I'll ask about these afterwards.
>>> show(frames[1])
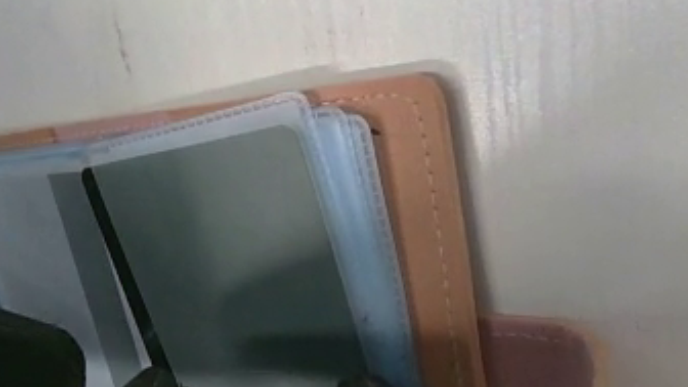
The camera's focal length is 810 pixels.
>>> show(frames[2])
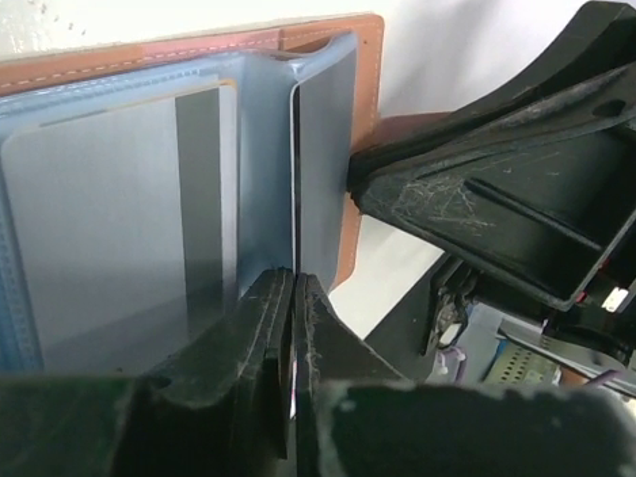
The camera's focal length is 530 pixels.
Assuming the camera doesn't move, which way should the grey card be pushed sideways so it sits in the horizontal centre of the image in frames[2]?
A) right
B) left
A
